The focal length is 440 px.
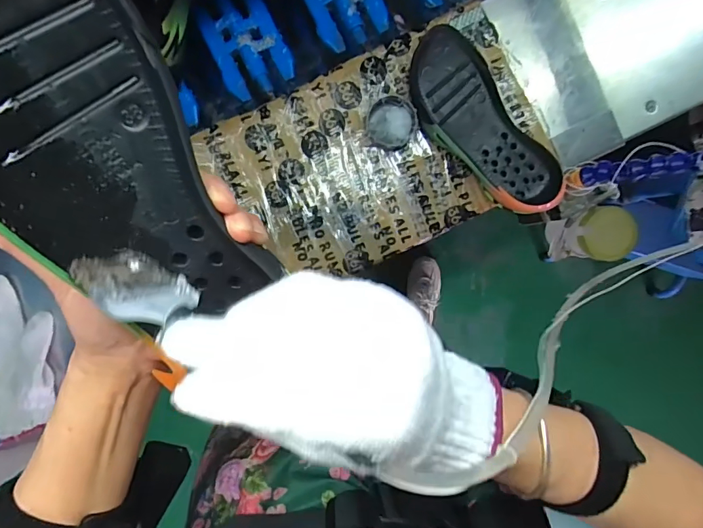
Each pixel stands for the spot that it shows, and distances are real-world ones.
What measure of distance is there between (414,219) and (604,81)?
3.309 ft

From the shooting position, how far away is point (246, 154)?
546 mm

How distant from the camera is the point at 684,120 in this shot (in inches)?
34.64

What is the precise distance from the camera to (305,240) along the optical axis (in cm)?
56.0

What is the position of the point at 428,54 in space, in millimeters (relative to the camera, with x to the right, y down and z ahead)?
(92, -249, 519)

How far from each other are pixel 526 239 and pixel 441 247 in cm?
23.9

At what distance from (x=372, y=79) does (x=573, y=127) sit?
0.272m

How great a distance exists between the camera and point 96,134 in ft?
0.649

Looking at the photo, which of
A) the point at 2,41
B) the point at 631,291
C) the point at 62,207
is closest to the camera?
the point at 2,41

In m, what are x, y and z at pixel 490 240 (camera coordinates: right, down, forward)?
(0.403, -0.070, 1.270)

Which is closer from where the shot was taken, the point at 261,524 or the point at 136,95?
the point at 136,95

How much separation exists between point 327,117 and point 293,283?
0.405 m

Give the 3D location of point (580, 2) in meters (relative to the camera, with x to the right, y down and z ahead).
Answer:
(0.618, -0.705, 1.182)

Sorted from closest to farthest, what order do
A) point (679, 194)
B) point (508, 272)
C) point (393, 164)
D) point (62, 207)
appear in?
point (62, 207), point (393, 164), point (679, 194), point (508, 272)

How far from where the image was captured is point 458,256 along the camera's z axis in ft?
4.237

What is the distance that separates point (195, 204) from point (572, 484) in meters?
0.258

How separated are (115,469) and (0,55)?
231 millimetres

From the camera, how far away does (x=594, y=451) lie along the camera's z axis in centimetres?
25.4

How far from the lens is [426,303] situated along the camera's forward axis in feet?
3.887

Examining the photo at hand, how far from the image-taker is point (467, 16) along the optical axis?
544 mm

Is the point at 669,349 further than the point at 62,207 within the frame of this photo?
Yes

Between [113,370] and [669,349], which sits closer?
[113,370]

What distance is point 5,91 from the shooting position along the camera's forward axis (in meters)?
0.179
